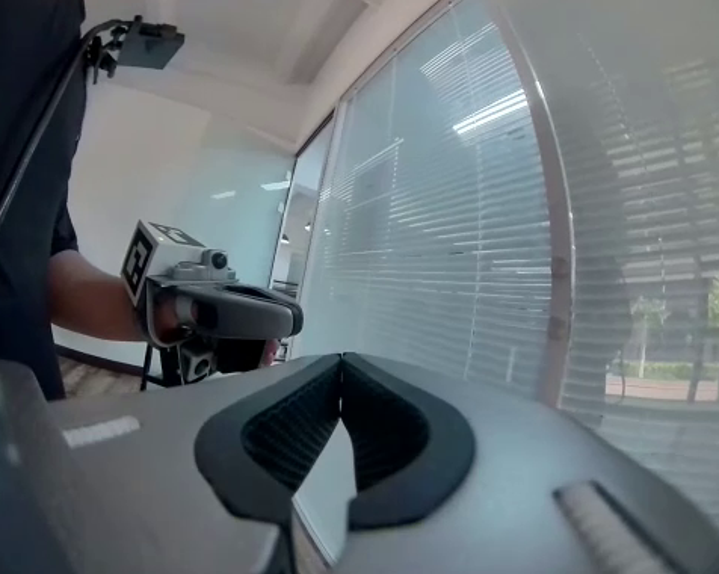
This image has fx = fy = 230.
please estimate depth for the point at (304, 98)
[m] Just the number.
1.81
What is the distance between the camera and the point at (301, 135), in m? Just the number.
1.66
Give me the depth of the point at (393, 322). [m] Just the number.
0.63
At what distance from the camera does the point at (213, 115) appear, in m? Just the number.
1.32
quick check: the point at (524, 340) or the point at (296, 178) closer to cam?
point at (524, 340)
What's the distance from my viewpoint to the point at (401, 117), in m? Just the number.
0.68
